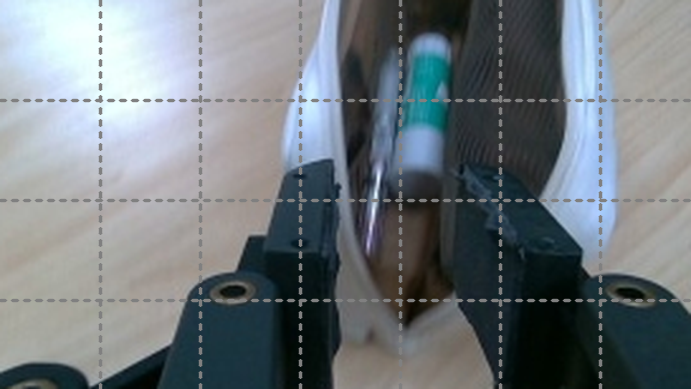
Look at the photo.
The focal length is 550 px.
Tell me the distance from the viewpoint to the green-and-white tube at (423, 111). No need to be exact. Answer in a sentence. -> Looking through the camera, the green-and-white tube at (423, 111) is about 26 cm away.
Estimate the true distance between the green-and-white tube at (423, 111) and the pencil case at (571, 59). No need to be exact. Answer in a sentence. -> The green-and-white tube at (423, 111) and the pencil case at (571, 59) are 10 cm apart.
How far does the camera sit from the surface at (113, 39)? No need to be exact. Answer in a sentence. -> The distance between the camera and the surface at (113, 39) comes out to 33 cm.
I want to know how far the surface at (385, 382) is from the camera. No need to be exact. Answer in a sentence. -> Measured from the camera, the surface at (385, 382) is 21 cm away.
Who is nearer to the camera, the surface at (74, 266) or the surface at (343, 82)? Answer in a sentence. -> For the surface at (74, 266) versus the surface at (343, 82), closer to the camera is the surface at (343, 82).
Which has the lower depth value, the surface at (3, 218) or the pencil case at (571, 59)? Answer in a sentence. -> Between the surface at (3, 218) and the pencil case at (571, 59), the one that comes first in depth is the pencil case at (571, 59).
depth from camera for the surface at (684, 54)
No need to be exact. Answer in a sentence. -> Seen from the camera, the surface at (684, 54) lies at a depth of 35 cm.
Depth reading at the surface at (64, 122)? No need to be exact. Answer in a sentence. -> The distance between the lens and the surface at (64, 122) is 29 cm.
